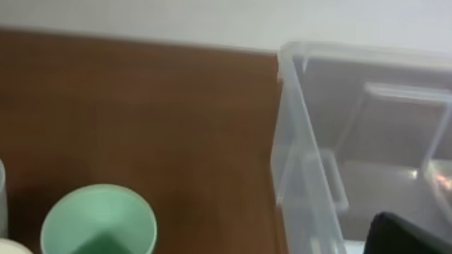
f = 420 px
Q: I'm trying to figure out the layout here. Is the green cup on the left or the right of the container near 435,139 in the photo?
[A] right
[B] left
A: B
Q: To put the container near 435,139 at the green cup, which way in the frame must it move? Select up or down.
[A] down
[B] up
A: A
